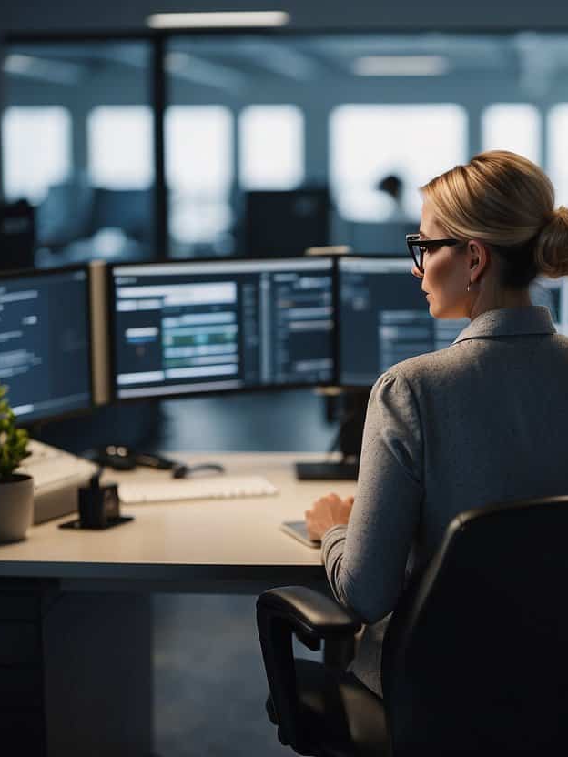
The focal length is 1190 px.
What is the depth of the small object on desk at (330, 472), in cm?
296.7
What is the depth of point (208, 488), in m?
2.791
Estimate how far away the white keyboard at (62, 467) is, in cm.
261.9
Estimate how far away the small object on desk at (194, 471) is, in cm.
302.3
